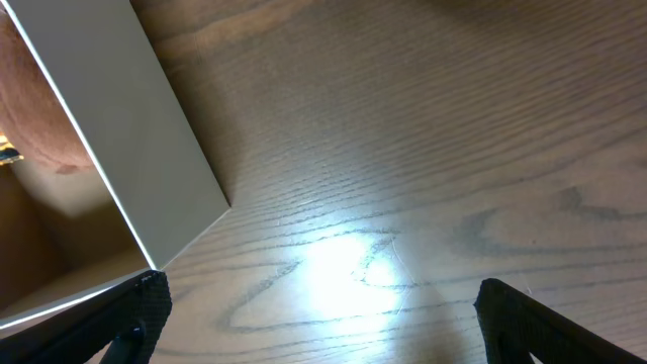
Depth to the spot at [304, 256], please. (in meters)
Roughly 0.283 meters
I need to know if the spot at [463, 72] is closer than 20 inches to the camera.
Yes
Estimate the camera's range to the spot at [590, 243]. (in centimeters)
Roughly 24.5 centimeters
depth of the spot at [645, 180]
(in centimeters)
Roughly 22.9 centimeters
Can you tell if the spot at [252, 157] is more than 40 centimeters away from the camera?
No
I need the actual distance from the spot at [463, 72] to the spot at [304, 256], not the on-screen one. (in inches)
Roughly 7.4 inches
